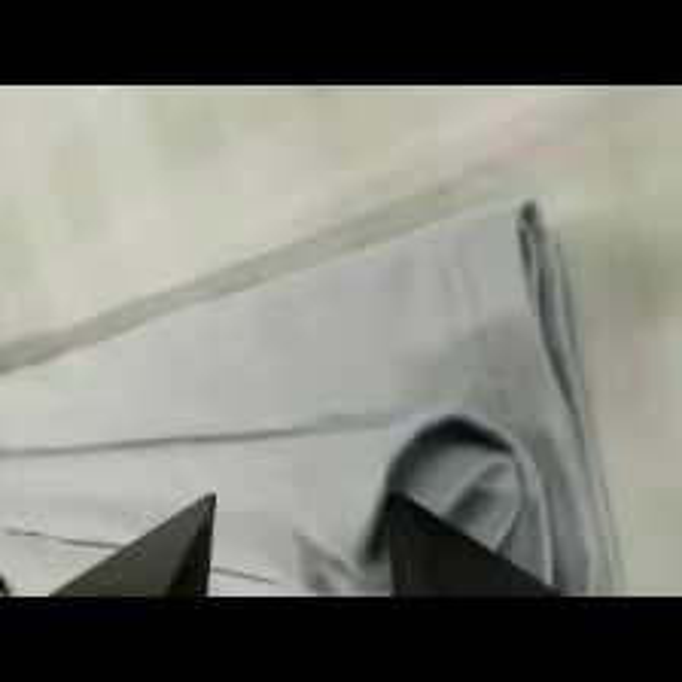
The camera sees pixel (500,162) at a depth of 17 centimetres.
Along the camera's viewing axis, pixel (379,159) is 20 centimetres out.
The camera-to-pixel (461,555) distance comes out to 15 centimetres.
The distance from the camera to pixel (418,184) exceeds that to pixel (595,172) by 3 centimetres.
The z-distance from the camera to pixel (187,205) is 27 centimetres.
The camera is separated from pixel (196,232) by 27 centimetres.
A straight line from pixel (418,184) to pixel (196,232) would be 10 centimetres long.
